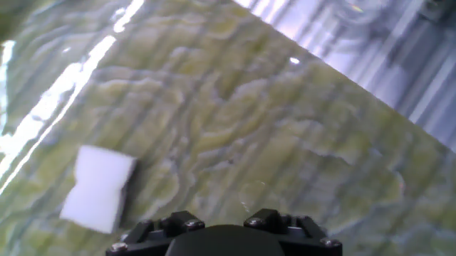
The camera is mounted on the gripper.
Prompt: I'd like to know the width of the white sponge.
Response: roughly 0.064 m

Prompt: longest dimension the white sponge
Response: 0.103 m end to end.

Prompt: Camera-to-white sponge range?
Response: That's 0.414 m.

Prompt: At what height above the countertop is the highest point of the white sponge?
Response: It reaches 0.032 m.

